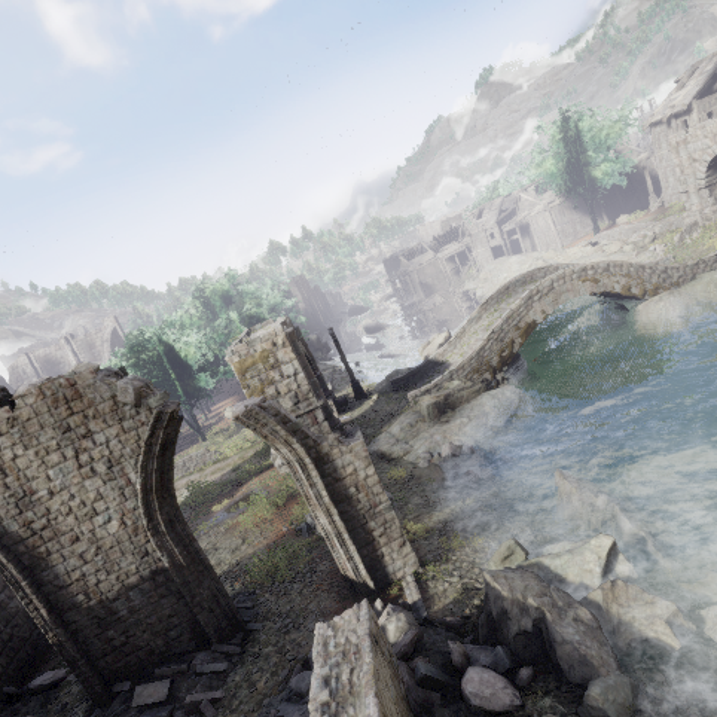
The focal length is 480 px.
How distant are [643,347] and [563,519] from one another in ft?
46.8

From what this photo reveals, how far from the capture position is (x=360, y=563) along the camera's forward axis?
11.3 m

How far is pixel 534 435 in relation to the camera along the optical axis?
64.2 ft

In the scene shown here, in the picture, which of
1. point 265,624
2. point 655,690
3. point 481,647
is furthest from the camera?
point 265,624

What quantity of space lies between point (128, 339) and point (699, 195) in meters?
38.6

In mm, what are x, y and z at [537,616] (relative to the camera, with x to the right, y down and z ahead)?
(3325, 4753, 8557)

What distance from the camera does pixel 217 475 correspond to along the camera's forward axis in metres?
25.0

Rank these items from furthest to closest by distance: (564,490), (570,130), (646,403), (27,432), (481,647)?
(570,130)
(646,403)
(564,490)
(27,432)
(481,647)

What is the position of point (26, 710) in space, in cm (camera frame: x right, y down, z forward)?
(-795, 850, 1226)

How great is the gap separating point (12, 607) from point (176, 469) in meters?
13.0

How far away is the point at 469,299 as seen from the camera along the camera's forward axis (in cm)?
6352

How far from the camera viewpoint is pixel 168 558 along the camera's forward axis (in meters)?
10.5

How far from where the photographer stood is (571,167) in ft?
148

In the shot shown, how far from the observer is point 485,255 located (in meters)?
70.3

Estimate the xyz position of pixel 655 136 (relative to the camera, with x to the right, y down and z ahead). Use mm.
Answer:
(26459, -19739, 40103)

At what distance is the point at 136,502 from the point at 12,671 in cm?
873

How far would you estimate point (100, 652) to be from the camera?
10.7m

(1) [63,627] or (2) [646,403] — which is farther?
(2) [646,403]

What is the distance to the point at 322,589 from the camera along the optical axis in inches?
480

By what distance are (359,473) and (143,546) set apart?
4.79 metres

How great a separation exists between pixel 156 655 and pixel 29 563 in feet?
11.0

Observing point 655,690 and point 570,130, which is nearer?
point 655,690

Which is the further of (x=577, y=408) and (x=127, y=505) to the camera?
(x=577, y=408)
